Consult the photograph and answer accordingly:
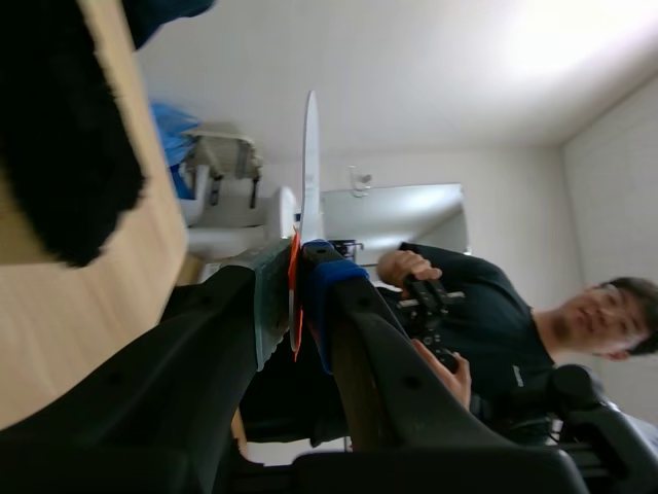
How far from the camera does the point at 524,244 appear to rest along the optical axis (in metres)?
2.342

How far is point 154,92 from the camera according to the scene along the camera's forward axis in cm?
165.6

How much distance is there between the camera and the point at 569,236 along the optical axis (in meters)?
2.317

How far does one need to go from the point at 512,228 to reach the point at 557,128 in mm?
596

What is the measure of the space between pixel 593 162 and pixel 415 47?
1.237m

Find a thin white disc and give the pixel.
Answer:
(309, 165)

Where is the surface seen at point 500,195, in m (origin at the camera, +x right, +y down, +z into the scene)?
(0.970, -0.292, 2.365)

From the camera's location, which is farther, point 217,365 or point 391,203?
point 391,203

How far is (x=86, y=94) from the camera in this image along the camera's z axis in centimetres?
16.3

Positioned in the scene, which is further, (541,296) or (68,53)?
(541,296)

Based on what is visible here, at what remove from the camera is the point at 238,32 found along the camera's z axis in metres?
1.344

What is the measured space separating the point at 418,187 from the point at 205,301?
240.4 cm

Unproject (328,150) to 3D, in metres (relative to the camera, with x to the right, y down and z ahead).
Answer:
(-0.041, -0.536, 2.303)

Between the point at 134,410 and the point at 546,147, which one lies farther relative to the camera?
the point at 546,147

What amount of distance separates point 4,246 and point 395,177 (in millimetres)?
2356

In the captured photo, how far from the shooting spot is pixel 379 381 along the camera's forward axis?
6.5cm

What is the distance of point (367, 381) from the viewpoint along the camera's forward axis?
7.0 cm

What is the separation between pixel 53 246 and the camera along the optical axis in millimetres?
145
